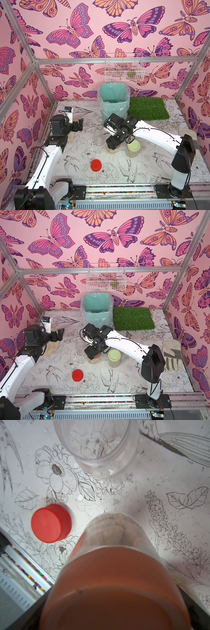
**What's the camera's distance to the round brown screw lid at pixel (115, 583)? [centimeters]**
The round brown screw lid at pixel (115, 583) sits about 5.5 centimetres away.

**What's the depth of the spot at (179, 563) in this frame? [centimeters]**
It's about 22.1 centimetres away.

**Between the spot at (209, 538) and the spot at (33, 578), which is at greater depth?**
The spot at (33, 578) is further away.

**The spot at (178, 513) — depth? [centimeters]**
Roughly 20.3 centimetres.

**please estimate depth for the spot at (14, 468)
[centimeters]**
Roughly 25.4 centimetres from the viewpoint.

**From where this photo was taken, how far away is the spot at (64, 561)? [centimeters]**
About 27.7 centimetres.

**How far are the round brown screw lid at pixel (115, 583) and the spot at (33, 578) from each other? [centimeters]**
32.3 centimetres or so.

